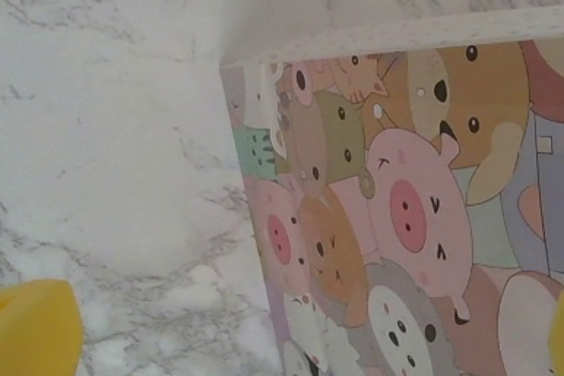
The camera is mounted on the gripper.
<question>Distance from the end of the fingers to the patterned paper bag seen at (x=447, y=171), please. [cm] No need to be exact. Don't use digits.</question>
<answer>Ten centimetres.</answer>
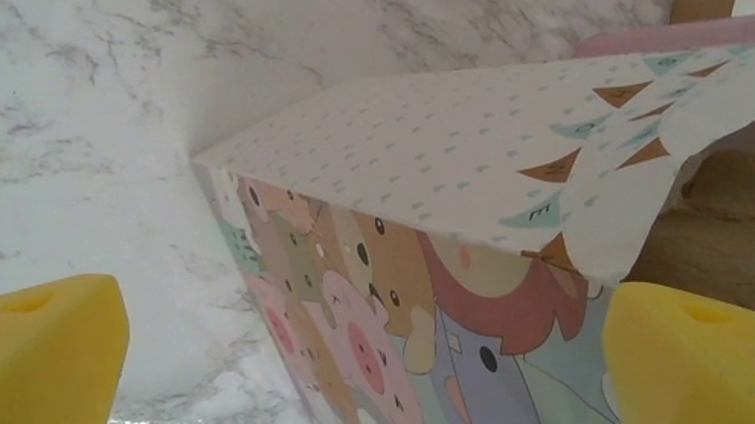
<question>Distance from the end of the fingers to the paper bag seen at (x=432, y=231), please. [cm] No need to be exact. Don't use digits.</question>
<answer>Five centimetres.</answer>
